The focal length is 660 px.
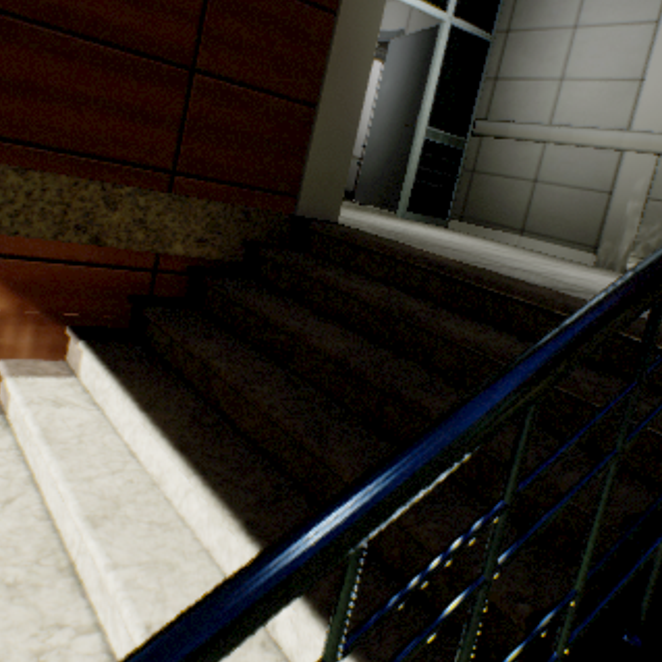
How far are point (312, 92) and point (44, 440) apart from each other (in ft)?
7.23

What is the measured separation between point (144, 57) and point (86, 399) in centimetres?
155

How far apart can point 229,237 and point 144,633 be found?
7.23 ft

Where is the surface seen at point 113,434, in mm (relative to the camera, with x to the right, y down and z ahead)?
(-823, 376, 2568)

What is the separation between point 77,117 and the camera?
113 inches

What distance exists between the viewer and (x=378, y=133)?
7.83 meters

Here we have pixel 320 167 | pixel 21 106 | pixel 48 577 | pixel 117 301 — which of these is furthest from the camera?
pixel 320 167

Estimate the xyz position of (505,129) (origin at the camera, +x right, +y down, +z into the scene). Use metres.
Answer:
(1.76, -2.05, 6.50)

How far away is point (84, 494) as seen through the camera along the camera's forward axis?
2.13 meters

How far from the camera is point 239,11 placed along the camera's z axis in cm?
313

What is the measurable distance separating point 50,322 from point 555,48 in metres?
5.29

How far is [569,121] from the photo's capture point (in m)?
5.97

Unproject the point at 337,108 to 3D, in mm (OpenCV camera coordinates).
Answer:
(35, -1248, 3585)

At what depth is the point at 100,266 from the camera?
3.16 metres

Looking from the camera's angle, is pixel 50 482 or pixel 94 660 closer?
pixel 94 660

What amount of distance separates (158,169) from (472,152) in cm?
455

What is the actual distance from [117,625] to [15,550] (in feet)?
1.66

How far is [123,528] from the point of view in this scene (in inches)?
78.8

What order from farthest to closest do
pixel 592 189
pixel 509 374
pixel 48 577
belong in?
pixel 592 189, pixel 48 577, pixel 509 374

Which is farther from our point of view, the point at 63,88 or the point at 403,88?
the point at 403,88

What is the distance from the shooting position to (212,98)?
10.5 feet

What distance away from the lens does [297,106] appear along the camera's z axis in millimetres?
3476

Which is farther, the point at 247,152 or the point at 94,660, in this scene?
the point at 247,152
